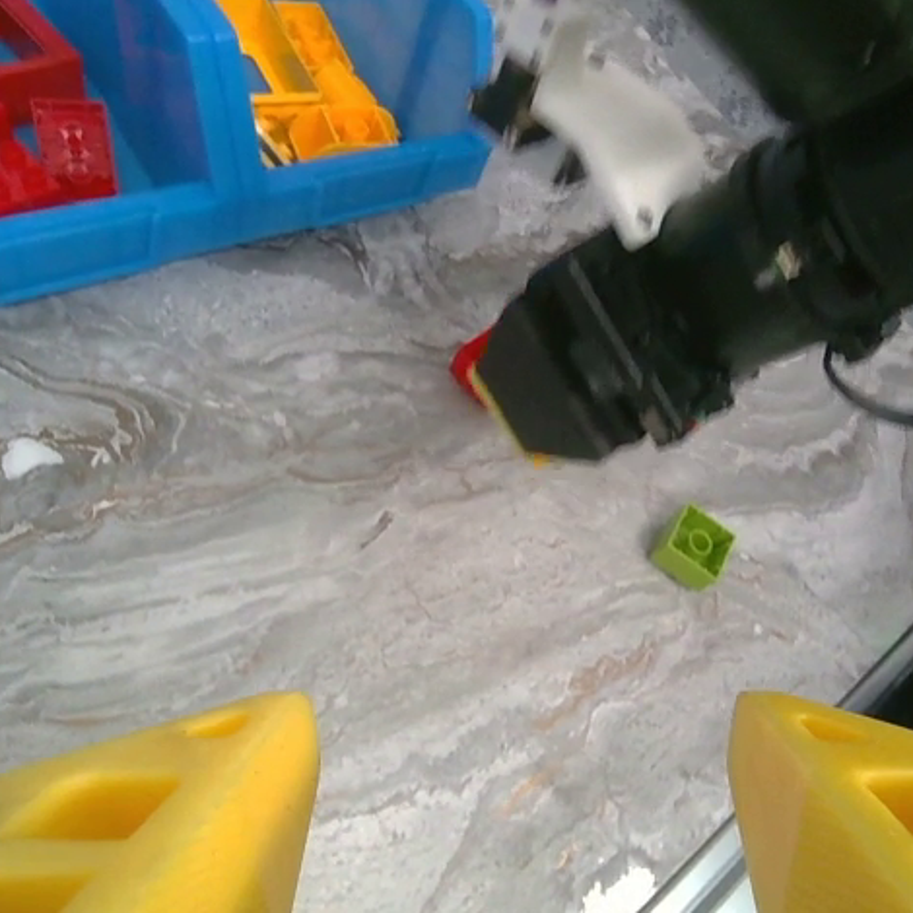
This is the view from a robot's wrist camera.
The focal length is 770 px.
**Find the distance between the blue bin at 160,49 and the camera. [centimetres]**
33.2 cm.

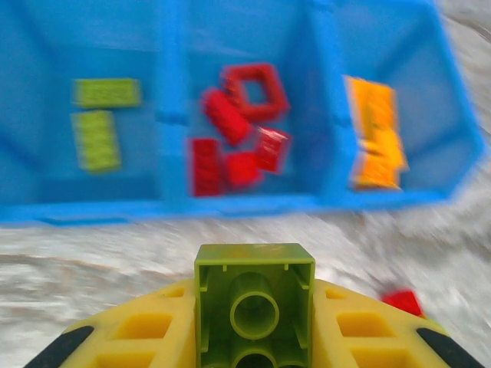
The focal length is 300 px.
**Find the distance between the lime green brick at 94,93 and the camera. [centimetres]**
33.2 cm.

